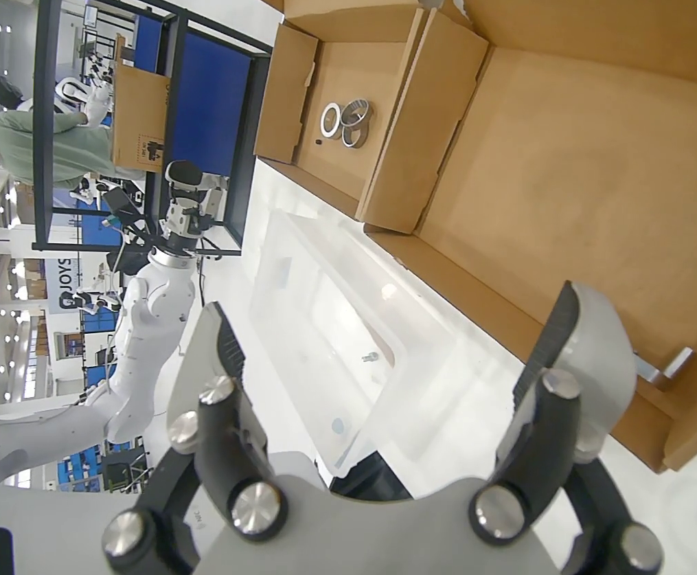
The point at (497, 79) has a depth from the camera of 0.29 m.
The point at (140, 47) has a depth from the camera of 1.25 m.
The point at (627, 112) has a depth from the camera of 0.20 m.
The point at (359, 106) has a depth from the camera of 0.45 m.
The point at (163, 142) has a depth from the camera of 1.10 m.
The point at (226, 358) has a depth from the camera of 0.10 m.
